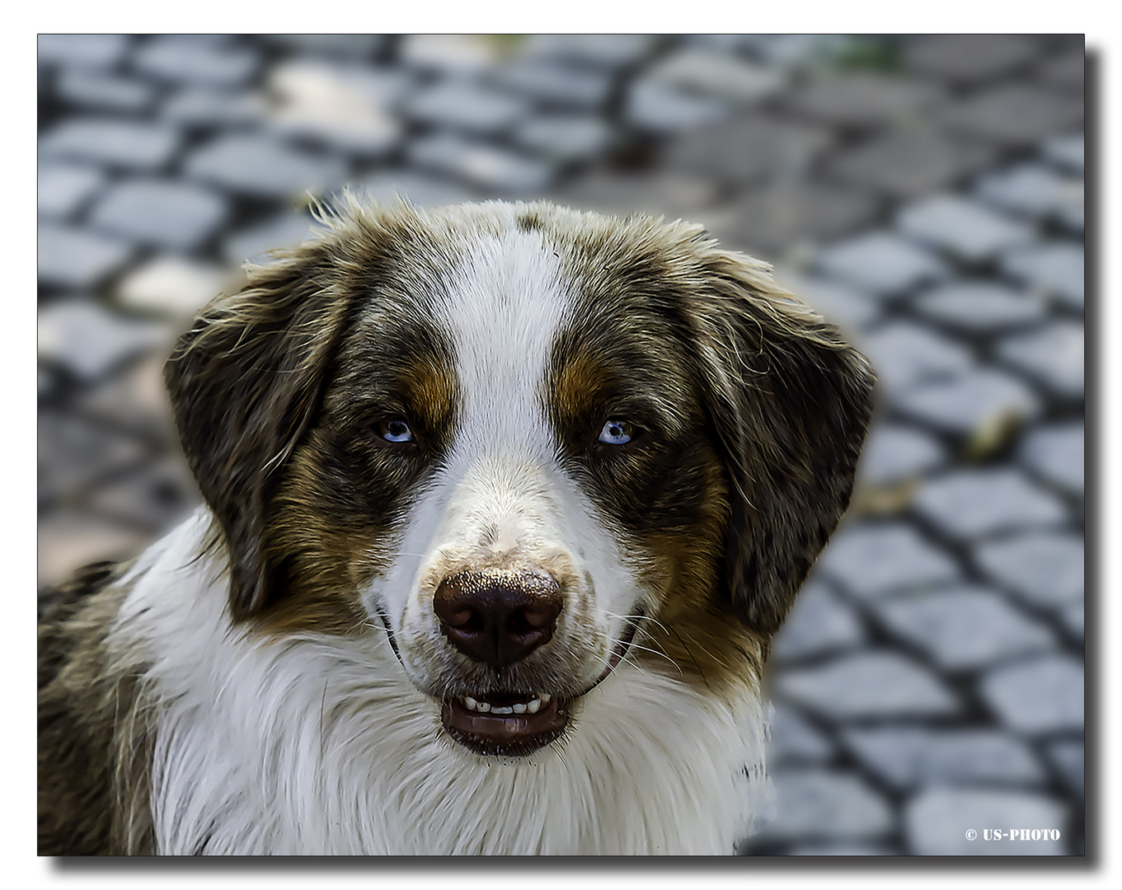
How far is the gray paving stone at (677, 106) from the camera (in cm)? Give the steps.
Opposite edges: (631, 86), (724, 116)
Physical span ≈ 23.9 cm
Span in the image = √((724 - 631)² + (116 - 86)²) = 98 px
Focal length ≈ 1270 px
Depth = focal length × physical span / span in the image = 1270 × 23.9 / 98 = 309.7 cm
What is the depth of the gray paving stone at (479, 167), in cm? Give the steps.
Opposite edges: (413, 143), (545, 187)
Physical span ≈ 34.1 cm
Span in the image = √((545 - 413)² + (187 - 143)²) = 139 px
Depth = focal length × physical span / span in the image = 1270 × 34.1 / 139 = 311.6 cm
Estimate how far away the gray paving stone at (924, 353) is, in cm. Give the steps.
Opposite edges: (880, 380), (970, 354)
Physical span ≈ 24.4 cm
Span in the image = √((970 - 880)² + (380 - 354)²) = 94 px
Depth = focal length × physical span / span in the image = 1270 × 24.4 / 94 = 329.7 cm
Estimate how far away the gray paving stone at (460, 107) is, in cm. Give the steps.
Opposite edges: (414, 96), (521, 119)
Physical span ≈ 26.8 cm
Span in the image = √((521 - 414)² + (119 - 96)²) = 109 px
Depth = focal length × physical span / span in the image = 1270 × 26.8 / 109 = 312.3 cm
